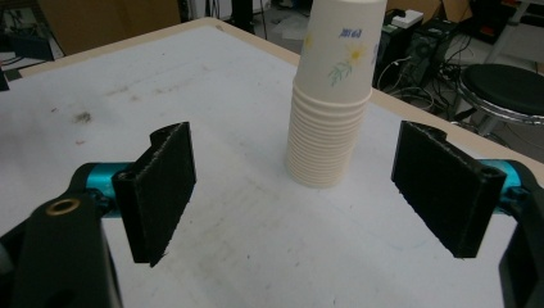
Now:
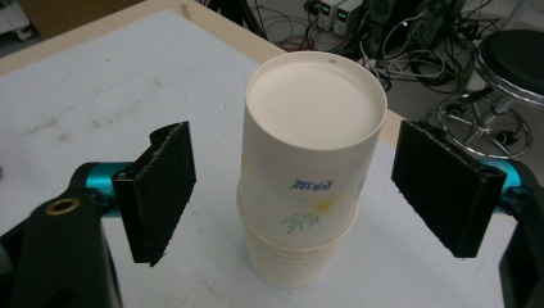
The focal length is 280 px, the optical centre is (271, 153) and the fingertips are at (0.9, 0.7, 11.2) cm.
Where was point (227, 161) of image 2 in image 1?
[264, 115]
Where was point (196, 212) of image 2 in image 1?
[243, 143]
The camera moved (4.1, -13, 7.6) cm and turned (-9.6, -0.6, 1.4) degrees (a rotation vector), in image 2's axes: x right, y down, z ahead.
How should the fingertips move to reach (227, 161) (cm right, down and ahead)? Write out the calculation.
Same point in image 1: (264, 115)
Lens distortion: small
Corrected for the turn = (264, 115) rotated by (9.6, 0.6, -1.4) degrees = (265, 66)
Disparity in y = 66 - 161 = -95 px
Pixels from centre = 66 - 153 = -87 px
Depth = (focal length · move down - pixels from centre · move ahead) / disparity = (280 · (-13) - (-87) · 7.6) / (-95) = (-3640 - (-661.2)) / (-95) = -2978.8 / (-95) = 31.4 cm
Right of the camera = (x - centre x) · depth / focal length = (227 - 271) · 31.4 / 280 = -4.9 cm
Down from the camera = (y - centre y) · depth / focal length = (161 - 153) · 31.4 / 280 = 0.9 cm
Offset = (right, down, depth) - fingertips = (-4.9, 0.9, 31.4) - (0.9, 0.7, 11.2) = (-5.8, 0.2, 20.2) cm
Between the fingers? no
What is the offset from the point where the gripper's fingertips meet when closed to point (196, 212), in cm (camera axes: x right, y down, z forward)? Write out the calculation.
Same point in image 1: (243, 143)
Lens distortion: small
Corrected for the turn = (243, 143) rotated by (9.6, 0.6, -1.4) degrees = (245, 96)
Disparity in y = 96 - 212 = -116 px
Pixels from centre = 96 - 153 = -57 px
Depth = (focal length · move down - pixels from centre · move ahead) / disparity = (280 · (-13) - (-57) · 7.6) / (-116) = (-3640 - (-433.2)) / (-116) = -3206.8 / (-116) = 27.6 cm
Right of the camera = (x - centre x) · depth / focal length = (196 - 271) · 27.6 / 280 = -7.4 cm
Down from the camera = (y - centre y) · depth / focal length = (212 - 153) · 27.6 / 280 = 5.8 cm
Offset = (right, down, depth) - fingertips = (-7.4, 5.8, 27.6) - (0.9, 0.7, 11.2) = (-8.3, 5.1, 16.4) cm
Between the fingers? no
